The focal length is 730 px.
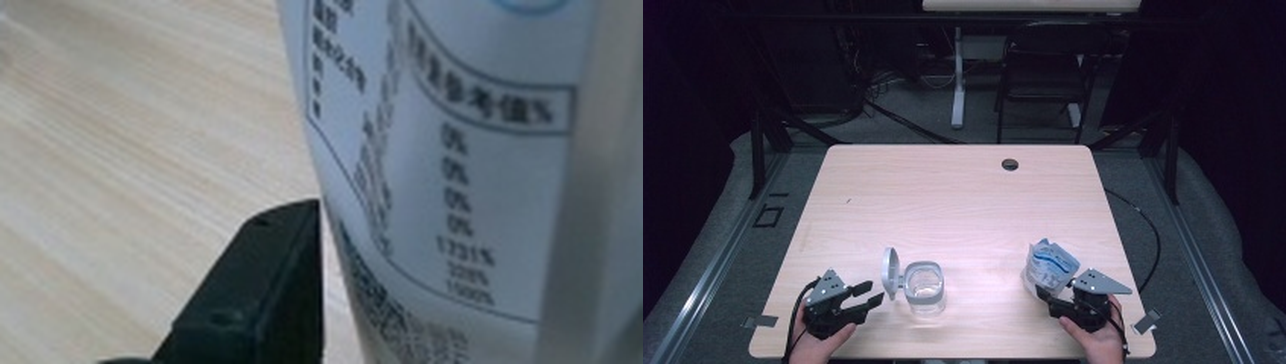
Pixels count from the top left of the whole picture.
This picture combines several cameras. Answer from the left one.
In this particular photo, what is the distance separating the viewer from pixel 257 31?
10.36 inches

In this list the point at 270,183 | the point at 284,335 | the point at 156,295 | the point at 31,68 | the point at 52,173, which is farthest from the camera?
the point at 31,68

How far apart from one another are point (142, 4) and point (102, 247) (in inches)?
4.77

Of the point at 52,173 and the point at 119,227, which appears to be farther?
the point at 52,173

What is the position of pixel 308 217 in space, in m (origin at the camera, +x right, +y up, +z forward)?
(-0.001, -0.005, 0.096)

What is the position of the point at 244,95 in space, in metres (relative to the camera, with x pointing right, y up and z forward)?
(-0.023, 0.027, 0.238)

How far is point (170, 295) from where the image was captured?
7.34 inches

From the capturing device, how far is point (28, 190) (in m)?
0.225

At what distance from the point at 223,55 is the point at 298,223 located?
173 mm

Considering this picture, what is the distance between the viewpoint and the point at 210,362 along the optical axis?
0.072m

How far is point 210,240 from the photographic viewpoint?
19.7 centimetres

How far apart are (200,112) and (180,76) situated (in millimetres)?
23

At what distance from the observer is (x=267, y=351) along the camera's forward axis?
7.3 cm

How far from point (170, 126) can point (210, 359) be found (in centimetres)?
16.9

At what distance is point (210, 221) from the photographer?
0.202m

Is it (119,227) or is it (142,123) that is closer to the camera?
(119,227)

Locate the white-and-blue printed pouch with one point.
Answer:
(513, 142)

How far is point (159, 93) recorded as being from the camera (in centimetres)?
24.8
